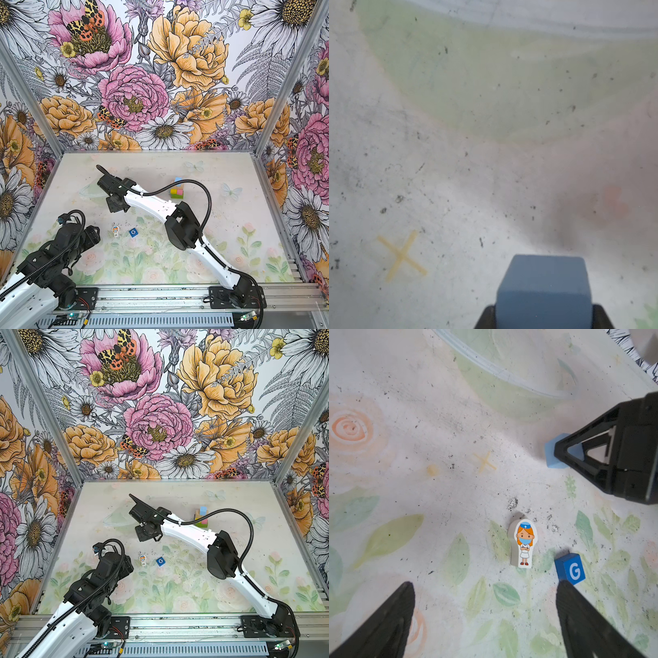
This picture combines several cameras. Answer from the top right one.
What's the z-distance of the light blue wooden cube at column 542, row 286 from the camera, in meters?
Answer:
0.09m.
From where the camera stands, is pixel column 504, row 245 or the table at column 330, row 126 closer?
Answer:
Pixel column 504, row 245.
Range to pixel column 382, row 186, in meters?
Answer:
0.17m.
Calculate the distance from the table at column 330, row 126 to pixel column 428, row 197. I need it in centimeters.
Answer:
7cm.
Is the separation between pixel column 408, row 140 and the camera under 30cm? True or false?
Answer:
True.
